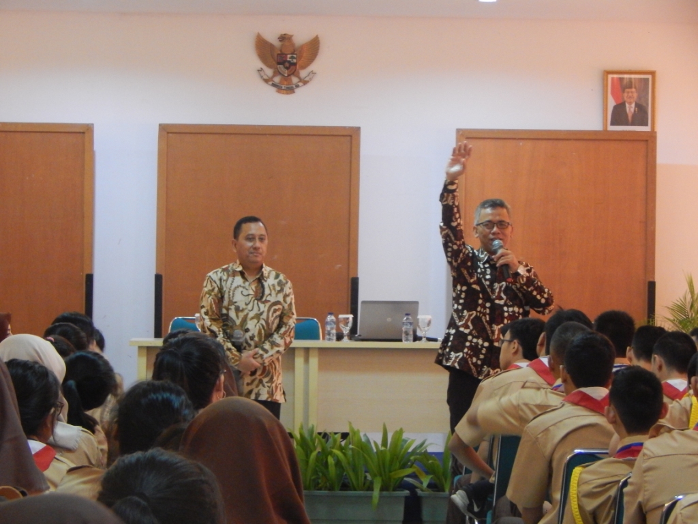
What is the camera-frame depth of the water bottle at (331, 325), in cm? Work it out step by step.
Edge pixels: (330, 312), (330, 341)
True span across the line of sight ~ 17.0 cm
Span in the image = 341 - 312 = 29 px
Focal length ~ 2840 px
Distance = focal length * true span / span in the image = 2840 * 17.0 / 29 = 1664.8 cm
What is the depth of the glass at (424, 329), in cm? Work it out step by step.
Edge pixels: (424, 314), (424, 341)
True span across the line of sight ~ 15.6 cm
Span in the image = 341 - 314 = 27 px
Distance = focal length * true span / span in the image = 2840 * 15.6 / 27 = 1640.9 cm
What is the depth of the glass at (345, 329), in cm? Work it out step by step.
Edge pixels: (345, 314), (345, 341)
True span across the line of sight ~ 15.7 cm
Span in the image = 341 - 314 = 27 px
Distance = focal length * true span / span in the image = 2840 * 15.7 / 27 = 1651.4 cm
